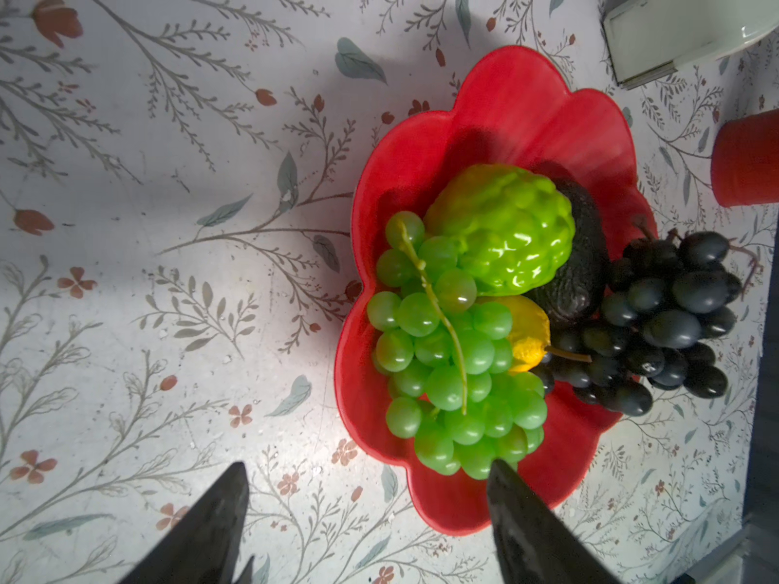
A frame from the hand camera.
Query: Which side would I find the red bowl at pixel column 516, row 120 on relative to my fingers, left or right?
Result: right
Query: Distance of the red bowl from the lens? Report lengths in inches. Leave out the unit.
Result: 7.7
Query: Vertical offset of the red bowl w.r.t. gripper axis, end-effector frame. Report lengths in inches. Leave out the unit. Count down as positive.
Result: -3.4
